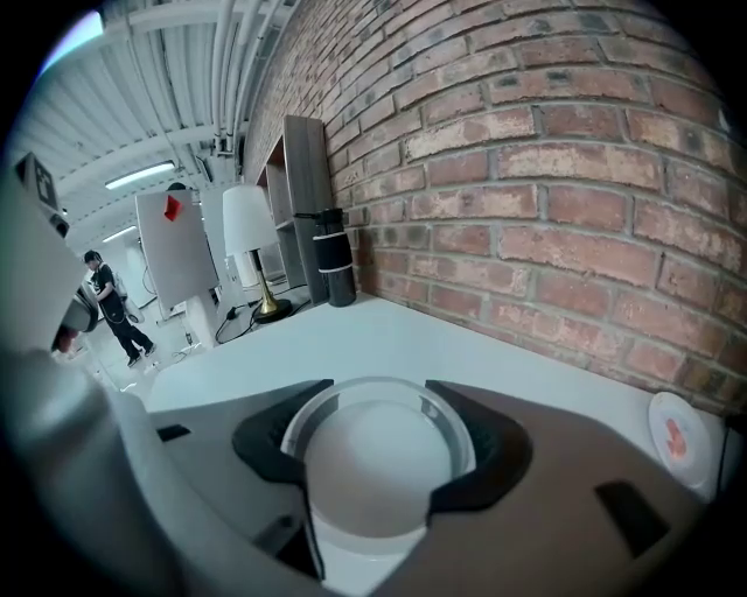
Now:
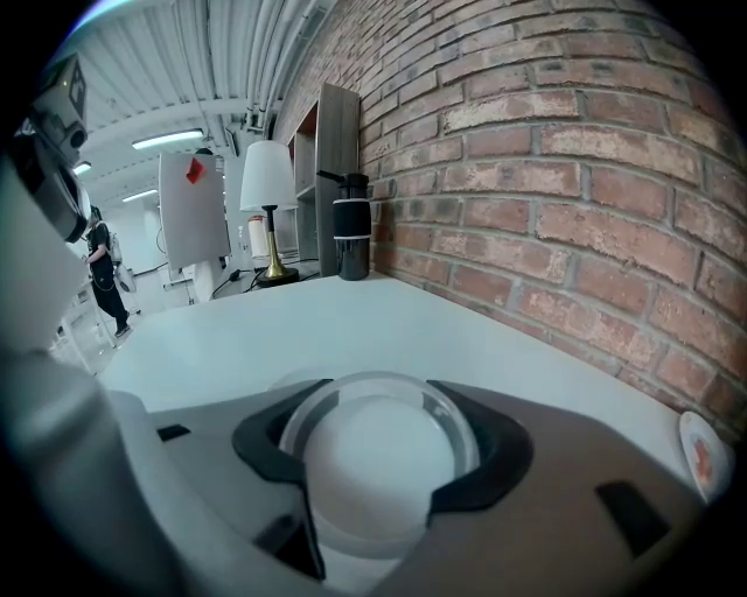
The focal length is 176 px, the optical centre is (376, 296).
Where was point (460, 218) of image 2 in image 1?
[430, 244]
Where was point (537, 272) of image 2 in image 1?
[502, 288]
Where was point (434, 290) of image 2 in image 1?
[416, 307]
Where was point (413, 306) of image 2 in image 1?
[399, 327]
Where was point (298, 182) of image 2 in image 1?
[276, 213]
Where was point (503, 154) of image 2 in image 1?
[463, 181]
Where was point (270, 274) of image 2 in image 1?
[265, 310]
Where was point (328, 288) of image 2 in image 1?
[321, 316]
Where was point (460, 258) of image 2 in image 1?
[434, 279]
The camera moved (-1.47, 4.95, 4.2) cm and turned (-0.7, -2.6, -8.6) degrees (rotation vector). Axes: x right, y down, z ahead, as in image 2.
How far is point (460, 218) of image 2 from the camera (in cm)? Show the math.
Same point in image 1: (430, 244)
Lens distortion: too large to triangulate
Estimated depth ≈ 28.0 cm
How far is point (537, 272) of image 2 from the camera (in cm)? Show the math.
Same point in image 1: (502, 288)
Lens distortion: too large to triangulate
Estimated depth ≈ 19.8 cm
